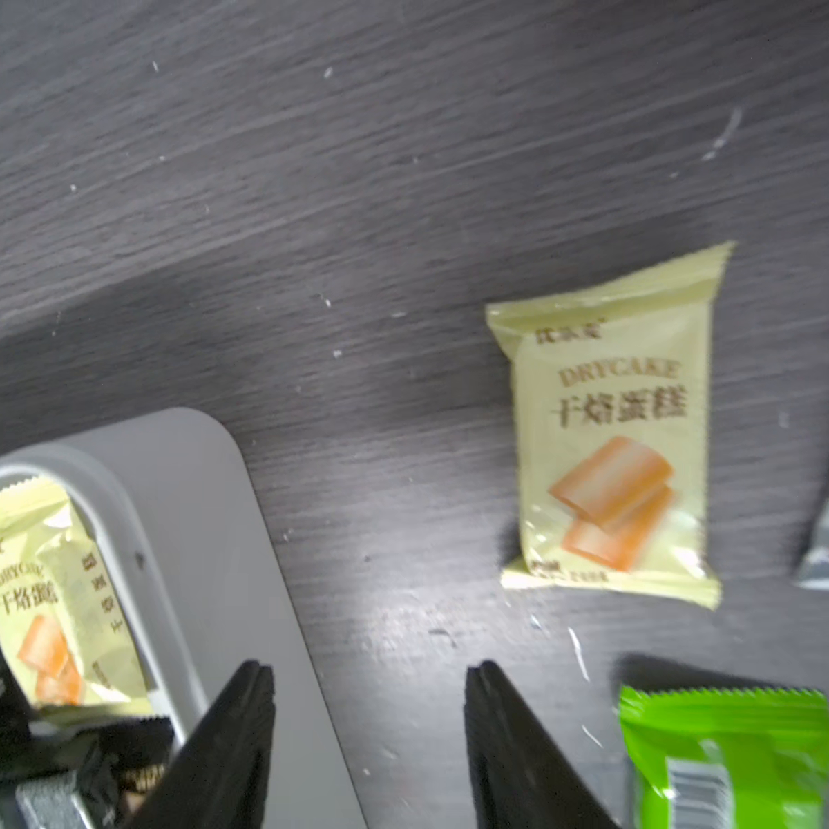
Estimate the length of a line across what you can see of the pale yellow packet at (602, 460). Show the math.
Real span ≈ 7.3 cm
Opposite edges: (598, 588), (609, 282)
Apparent span = √((609 - 598)² + (588 - 282)²) = 306 px
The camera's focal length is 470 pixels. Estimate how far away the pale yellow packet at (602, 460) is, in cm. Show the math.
Depth = focal length · real span / apparent span = 470 · 7.3 / 306 = 11.2 cm
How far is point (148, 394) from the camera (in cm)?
15.9
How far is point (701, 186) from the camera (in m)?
0.12
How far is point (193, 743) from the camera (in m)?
0.07
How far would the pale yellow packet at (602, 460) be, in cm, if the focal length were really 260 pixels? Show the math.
Depth = focal length · real span / apparent span = 260 · 7.3 / 306 = 6.2 cm
